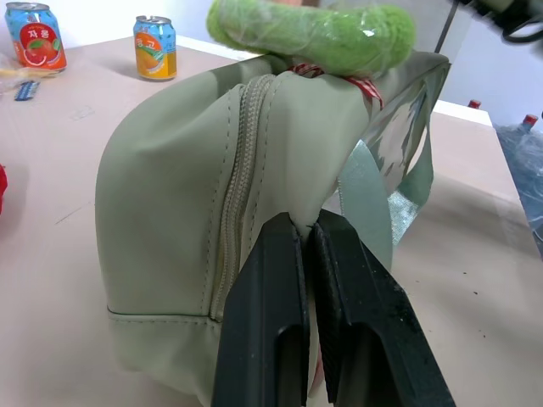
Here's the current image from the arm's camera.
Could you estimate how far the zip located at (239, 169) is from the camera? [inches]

Looks like 4.1 inches.

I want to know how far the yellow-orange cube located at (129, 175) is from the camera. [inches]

I can't answer that: there isn't a yellow-orange cube in the photo.

